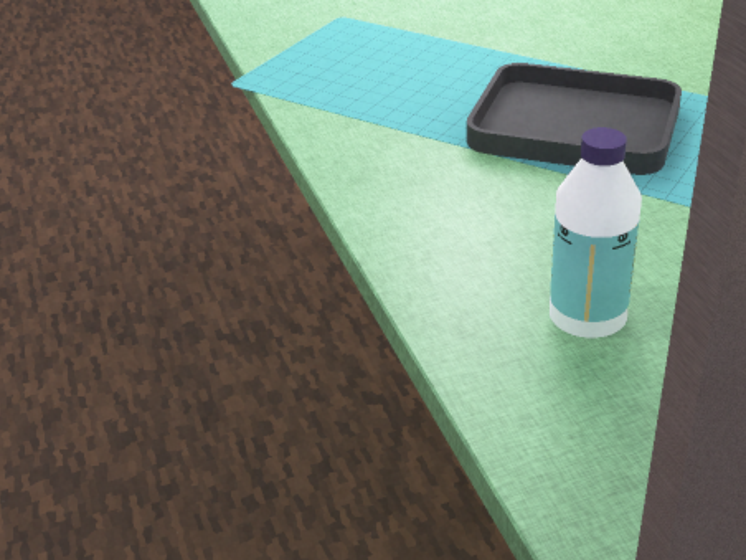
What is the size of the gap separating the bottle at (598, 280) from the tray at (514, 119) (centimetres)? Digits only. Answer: 18.4
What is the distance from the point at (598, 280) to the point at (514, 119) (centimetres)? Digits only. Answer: 34.4
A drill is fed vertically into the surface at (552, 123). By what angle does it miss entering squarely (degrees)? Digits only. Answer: 0
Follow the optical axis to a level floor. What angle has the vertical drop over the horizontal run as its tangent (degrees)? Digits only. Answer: 36
